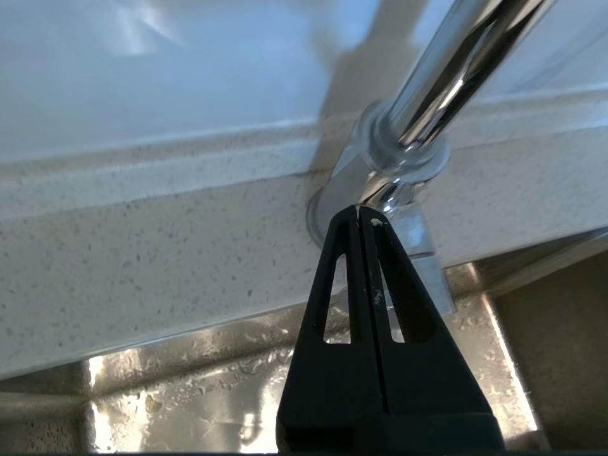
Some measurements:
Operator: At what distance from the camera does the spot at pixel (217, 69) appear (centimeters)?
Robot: Close to 23.1 cm.
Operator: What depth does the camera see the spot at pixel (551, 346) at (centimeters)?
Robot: Close to 40.7 cm.
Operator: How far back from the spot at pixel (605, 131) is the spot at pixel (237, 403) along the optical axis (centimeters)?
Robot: Approximately 6.8 cm.
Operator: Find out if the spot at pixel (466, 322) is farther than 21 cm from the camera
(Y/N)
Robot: Y.
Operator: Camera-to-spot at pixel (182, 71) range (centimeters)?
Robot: Approximately 22.7 cm.
